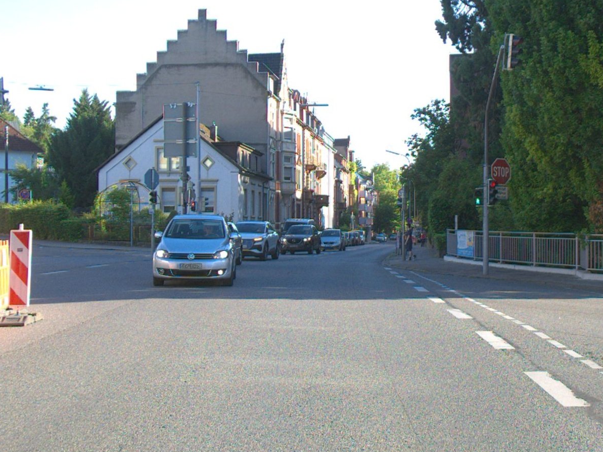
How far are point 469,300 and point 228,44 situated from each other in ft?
206

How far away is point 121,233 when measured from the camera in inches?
1958

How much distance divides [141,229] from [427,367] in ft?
140

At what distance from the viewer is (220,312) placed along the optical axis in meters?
13.1

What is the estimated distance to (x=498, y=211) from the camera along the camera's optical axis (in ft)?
109

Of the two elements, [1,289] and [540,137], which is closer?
[1,289]

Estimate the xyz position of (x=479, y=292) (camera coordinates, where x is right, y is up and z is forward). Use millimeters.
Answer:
(3977, -1416, 17961)

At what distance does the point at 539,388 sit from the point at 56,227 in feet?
157

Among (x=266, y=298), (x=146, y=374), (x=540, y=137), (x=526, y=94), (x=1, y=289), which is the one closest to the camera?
(x=146, y=374)

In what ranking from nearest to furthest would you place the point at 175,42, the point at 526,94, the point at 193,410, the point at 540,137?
the point at 193,410, the point at 526,94, the point at 540,137, the point at 175,42

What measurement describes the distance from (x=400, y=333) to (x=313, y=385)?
351cm

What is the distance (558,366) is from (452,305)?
19.8ft

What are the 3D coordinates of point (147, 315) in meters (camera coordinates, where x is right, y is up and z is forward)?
(-2.37, -1.32, 12.87)

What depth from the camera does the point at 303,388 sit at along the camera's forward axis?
24.0 feet

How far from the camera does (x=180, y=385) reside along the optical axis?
24.6 ft

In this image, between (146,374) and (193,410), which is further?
(146,374)

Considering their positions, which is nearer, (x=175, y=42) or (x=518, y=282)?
(x=518, y=282)

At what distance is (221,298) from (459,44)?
39280 mm

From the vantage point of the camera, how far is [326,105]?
155 feet

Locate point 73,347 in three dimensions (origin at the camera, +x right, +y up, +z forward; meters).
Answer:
(-2.64, -1.35, 9.74)

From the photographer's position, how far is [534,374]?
7803 millimetres

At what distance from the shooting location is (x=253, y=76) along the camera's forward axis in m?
74.9

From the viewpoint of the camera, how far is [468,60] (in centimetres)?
4984
